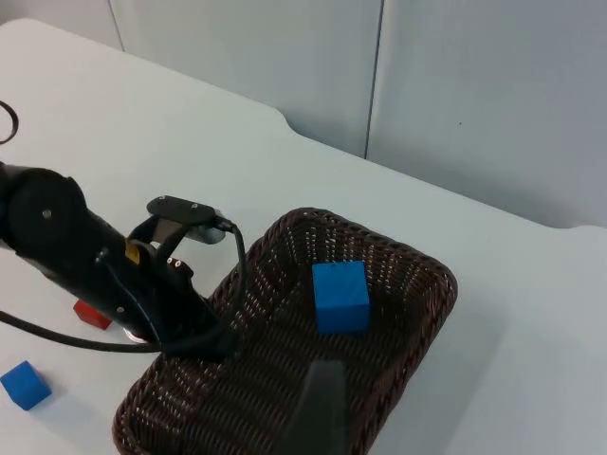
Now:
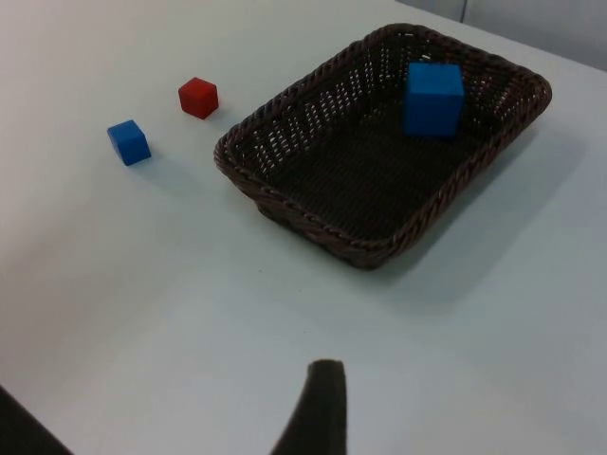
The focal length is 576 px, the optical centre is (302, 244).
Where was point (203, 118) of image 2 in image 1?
[104, 328]
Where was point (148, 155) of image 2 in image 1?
[48, 393]
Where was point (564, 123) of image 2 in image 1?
[475, 288]
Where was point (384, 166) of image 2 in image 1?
[300, 378]
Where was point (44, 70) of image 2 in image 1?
out of view
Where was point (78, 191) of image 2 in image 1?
out of view
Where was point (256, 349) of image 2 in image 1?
out of view
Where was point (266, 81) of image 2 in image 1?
hidden
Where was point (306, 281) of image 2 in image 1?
out of view
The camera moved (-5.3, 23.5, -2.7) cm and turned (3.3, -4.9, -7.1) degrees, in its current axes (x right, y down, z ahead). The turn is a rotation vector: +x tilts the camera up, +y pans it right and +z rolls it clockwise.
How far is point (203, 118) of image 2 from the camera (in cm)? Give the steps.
Match in image 1: (104, 328)
Lens distortion: small
Corrected for the turn = (104, 328) rotated by (-3.3, 4.9, 7.1) degrees = (145, 338)
Disparity in y = 338 - 118 = 220 px
Pixels from centre = 338 - 244 = 94 px
Depth = (focal length * move down - pixels from centre * move ahead) / disparity = (576 * 23.5 - 94 * (-2.7)) / 220 = (13536 - (-253.8)) / 220 = 13789.8 / 220 = 62.7 cm
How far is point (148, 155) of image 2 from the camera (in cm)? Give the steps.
Match in image 1: (48, 393)
Lens distortion: small
Corrected for the turn = (48, 393) rotated by (-3.3, 4.9, 7.1) degrees = (84, 394)
Disparity in y = 394 - 155 = 239 px
Pixels from centre = 394 - 244 = 150 px
Depth = (focal length * move down - pixels from centre * move ahead) / disparity = (576 * 23.5 - 150 * (-2.7)) / 239 = (13536 - (-405)) / 239 = 13941 / 239 = 58.3 cm
